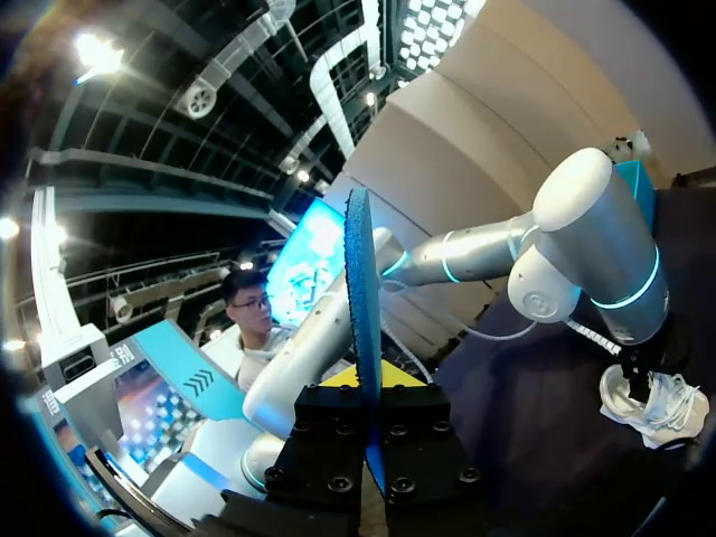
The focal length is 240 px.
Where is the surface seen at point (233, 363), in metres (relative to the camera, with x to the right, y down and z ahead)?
(-2.107, 1.316, 2.906)

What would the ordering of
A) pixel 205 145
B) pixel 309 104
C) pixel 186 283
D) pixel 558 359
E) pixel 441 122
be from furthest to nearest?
pixel 186 283 → pixel 309 104 → pixel 205 145 → pixel 441 122 → pixel 558 359

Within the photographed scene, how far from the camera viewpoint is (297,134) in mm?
6032

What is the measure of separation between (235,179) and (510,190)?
7.243 metres

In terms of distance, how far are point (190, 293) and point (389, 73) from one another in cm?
983.4

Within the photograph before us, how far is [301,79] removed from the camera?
4.344 m

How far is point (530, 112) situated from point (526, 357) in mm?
2168

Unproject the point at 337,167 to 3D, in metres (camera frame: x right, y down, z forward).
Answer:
(-1.345, -3.982, 7.984)

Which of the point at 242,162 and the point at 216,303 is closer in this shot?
the point at 242,162

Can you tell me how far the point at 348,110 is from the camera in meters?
6.200

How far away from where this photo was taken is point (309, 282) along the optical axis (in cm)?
176.6

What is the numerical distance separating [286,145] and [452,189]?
21.593ft

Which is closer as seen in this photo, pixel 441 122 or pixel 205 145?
pixel 441 122

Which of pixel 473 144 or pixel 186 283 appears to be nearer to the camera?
pixel 473 144

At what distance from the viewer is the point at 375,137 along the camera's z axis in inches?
62.26

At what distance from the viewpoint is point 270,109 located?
454.2 centimetres

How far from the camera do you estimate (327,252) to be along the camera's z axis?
169.9 cm

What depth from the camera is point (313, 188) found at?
8.086 m

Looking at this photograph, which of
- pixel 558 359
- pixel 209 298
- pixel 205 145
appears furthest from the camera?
pixel 209 298

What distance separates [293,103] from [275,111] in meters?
0.716

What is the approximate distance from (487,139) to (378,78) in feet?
20.982

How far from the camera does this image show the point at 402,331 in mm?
2146

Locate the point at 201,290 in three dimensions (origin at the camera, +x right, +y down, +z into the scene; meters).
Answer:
(-6.259, 0.547, 6.923)
